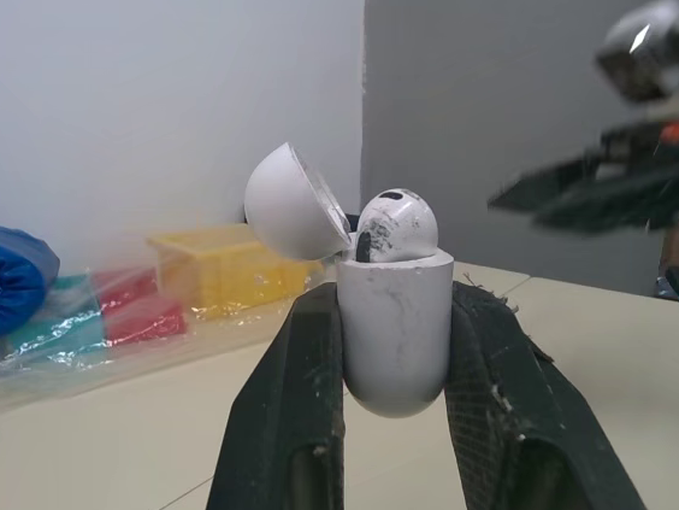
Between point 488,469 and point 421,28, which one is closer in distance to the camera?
point 488,469

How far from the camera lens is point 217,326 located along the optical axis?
0.489 meters

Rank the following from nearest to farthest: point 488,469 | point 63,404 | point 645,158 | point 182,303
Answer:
point 488,469 → point 645,158 → point 63,404 → point 182,303

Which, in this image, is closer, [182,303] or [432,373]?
[432,373]

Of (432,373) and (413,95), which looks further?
(413,95)

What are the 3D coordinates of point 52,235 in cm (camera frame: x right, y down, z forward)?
(-33.5, -2.2, 55.2)

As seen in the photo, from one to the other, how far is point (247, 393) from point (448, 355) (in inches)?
1.39

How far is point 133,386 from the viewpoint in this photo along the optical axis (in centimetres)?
37.3

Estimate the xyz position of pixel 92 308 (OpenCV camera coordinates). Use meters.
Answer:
(-0.242, 0.052, 0.462)

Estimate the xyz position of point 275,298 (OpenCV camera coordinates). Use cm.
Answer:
(-7.6, 5.2, 56.0)

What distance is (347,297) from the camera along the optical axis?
0.080 m

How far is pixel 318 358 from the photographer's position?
68 mm

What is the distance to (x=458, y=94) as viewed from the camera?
0.818 m

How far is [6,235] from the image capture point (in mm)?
458

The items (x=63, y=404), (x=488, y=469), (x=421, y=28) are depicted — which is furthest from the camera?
(x=421, y=28)

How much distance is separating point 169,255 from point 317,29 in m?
0.523

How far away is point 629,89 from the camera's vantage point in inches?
10.19

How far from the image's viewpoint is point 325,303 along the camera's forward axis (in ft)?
0.270

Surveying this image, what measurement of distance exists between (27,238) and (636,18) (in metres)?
0.549

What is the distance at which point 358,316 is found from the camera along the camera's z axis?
79 mm

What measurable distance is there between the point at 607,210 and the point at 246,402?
0.248 meters

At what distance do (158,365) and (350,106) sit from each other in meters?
0.660

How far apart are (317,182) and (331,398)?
0.039 metres
